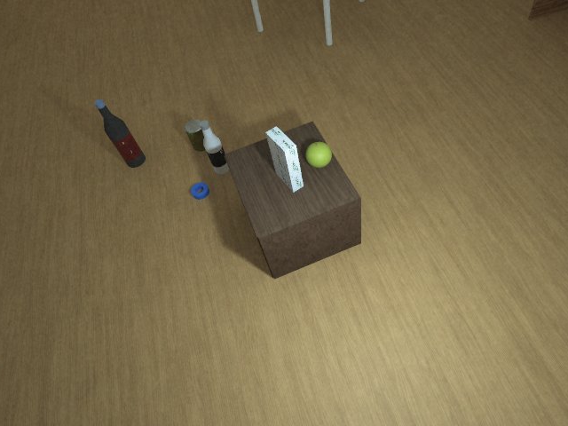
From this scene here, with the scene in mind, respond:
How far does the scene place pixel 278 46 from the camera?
2031 millimetres

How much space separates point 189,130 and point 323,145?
2.091 ft

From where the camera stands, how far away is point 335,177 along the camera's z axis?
1213mm

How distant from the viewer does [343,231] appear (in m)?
1.262

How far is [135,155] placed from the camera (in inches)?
65.64

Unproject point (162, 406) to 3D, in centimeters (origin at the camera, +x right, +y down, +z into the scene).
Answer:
(-32.8, 52.3, 116.7)

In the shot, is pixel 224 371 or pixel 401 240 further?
pixel 401 240

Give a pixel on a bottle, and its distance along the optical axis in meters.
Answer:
(214,149), 1.512 meters

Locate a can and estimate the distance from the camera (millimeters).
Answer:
(195, 134), 1624 millimeters

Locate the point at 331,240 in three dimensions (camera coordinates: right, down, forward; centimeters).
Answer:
(14.3, 8.4, 127.9)

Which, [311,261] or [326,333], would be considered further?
[311,261]

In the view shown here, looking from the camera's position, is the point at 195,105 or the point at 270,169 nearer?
the point at 270,169

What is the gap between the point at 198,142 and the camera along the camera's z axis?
1.658 m

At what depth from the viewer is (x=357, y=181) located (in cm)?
150.1

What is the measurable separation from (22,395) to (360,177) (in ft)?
4.071

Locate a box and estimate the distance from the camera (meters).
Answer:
[285,158], 1.095 meters

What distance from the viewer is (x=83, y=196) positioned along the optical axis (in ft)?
5.445

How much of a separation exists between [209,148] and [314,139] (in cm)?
40.8

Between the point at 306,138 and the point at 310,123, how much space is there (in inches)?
2.43

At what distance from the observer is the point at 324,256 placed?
4.391 feet
